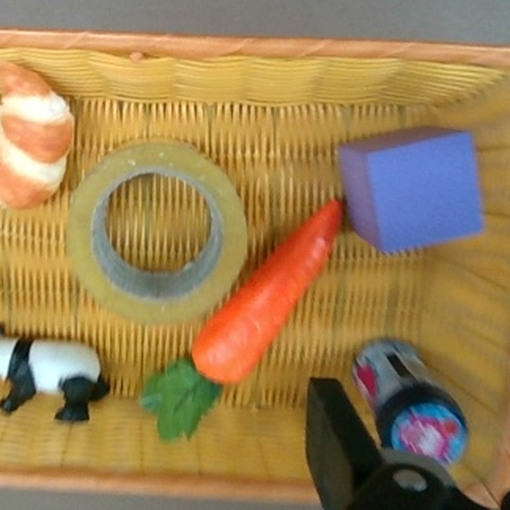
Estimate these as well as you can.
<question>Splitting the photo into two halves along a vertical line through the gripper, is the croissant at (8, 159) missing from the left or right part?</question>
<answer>right</answer>
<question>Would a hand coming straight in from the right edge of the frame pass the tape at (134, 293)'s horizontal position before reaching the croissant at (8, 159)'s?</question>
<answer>yes</answer>
